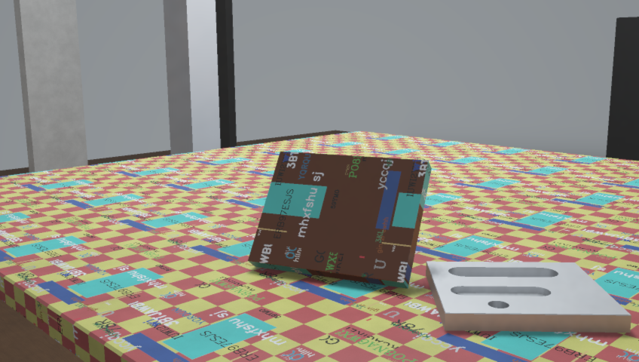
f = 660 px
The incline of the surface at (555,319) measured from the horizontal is 90°.
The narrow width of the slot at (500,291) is 0.9in.
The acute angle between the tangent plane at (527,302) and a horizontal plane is 0°.
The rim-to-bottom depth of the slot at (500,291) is 0.2in.
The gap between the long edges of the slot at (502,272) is 1.1in.
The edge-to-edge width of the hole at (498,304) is 0.6in.
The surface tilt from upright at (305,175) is 36°.
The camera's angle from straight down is 79°.
